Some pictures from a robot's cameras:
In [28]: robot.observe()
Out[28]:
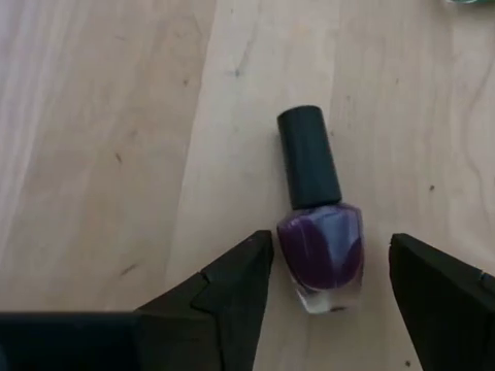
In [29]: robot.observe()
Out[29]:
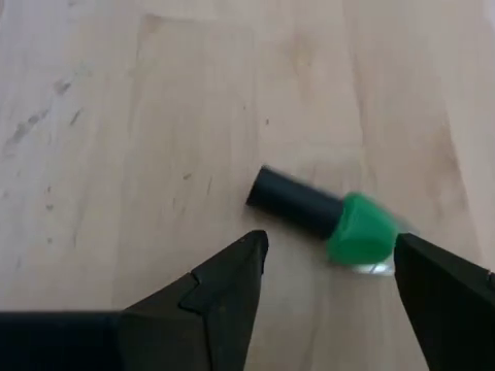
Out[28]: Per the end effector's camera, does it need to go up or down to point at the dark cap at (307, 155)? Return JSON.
{"result": "up"}

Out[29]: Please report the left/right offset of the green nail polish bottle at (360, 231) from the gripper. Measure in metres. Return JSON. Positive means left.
{"left_m": -0.012}

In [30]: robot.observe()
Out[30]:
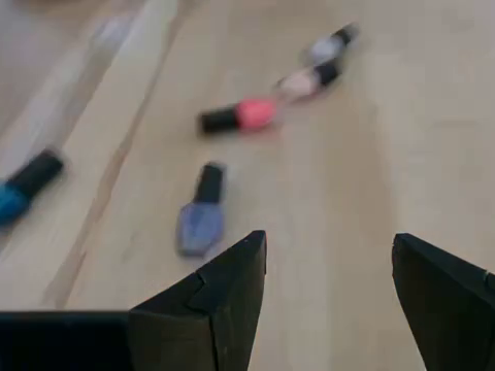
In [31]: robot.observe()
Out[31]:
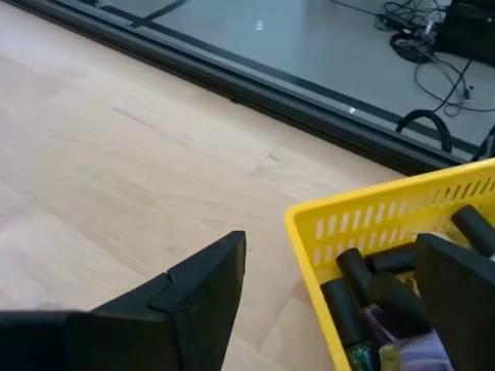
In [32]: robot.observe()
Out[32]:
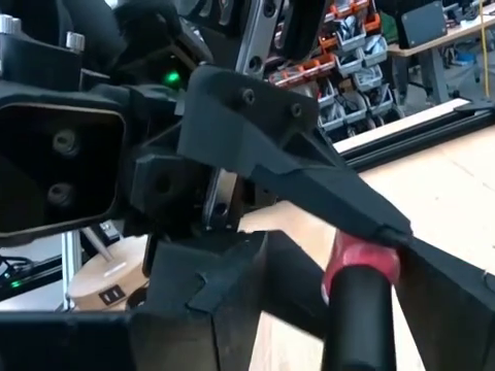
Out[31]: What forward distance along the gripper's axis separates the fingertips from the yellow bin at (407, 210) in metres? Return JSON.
{"result_m": 0.074}

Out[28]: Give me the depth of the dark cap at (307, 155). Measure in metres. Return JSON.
{"result_m": 0.100}

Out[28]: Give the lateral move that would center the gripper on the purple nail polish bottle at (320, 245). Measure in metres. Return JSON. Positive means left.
{"left_m": 0.003}

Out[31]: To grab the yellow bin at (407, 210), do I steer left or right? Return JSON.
{"result": "right"}

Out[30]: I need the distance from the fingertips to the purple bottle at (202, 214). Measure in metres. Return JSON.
{"result_m": 0.106}

